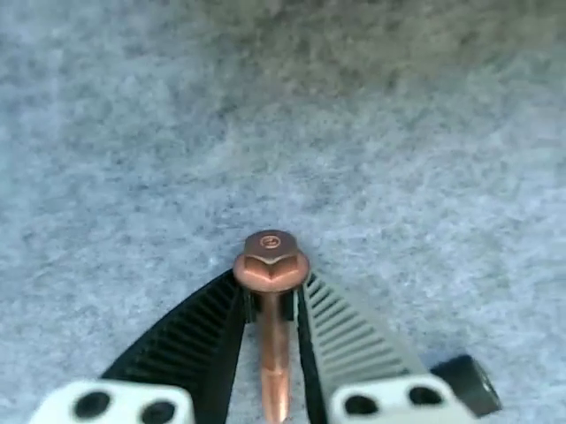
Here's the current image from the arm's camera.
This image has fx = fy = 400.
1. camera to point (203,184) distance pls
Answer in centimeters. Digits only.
9.0
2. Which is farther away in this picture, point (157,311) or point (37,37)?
point (157,311)
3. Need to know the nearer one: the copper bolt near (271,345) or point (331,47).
point (331,47)
